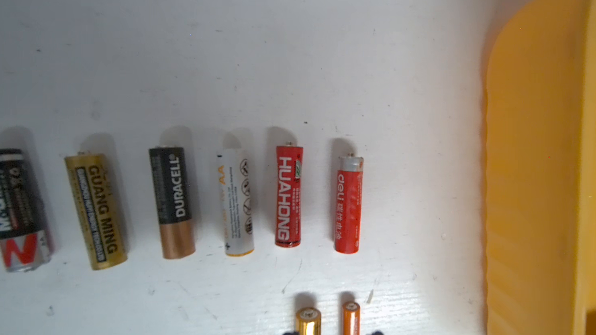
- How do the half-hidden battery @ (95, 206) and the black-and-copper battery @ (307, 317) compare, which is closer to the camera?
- The half-hidden battery.
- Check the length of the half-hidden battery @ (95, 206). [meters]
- 0.047 meters.
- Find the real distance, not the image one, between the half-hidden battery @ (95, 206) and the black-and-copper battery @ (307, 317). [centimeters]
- 10.8 centimeters.
